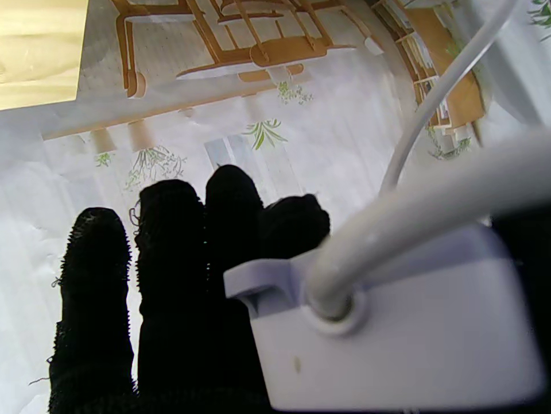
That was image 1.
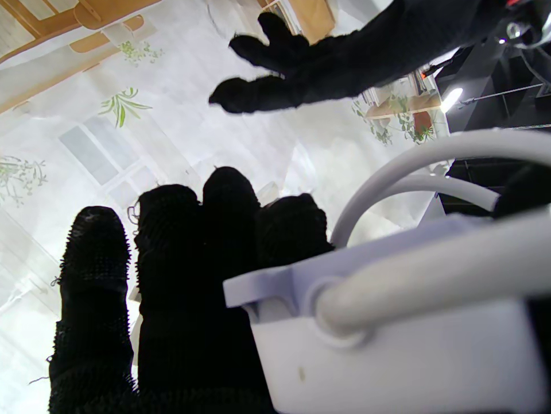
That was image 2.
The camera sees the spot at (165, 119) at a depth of five hundred fifty-five millimetres.
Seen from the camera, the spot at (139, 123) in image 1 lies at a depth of five hundred millimetres.
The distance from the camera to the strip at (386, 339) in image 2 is sixty millimetres.
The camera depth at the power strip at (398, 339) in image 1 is fifty-eight millimetres.
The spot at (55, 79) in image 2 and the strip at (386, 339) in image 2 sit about five hundred eighty-nine millimetres from each other.
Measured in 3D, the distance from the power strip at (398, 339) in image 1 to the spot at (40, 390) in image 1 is five hundred thirty-nine millimetres.
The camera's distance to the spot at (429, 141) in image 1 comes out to eight hundred three millimetres.
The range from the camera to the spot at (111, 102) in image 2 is five hundred five millimetres.
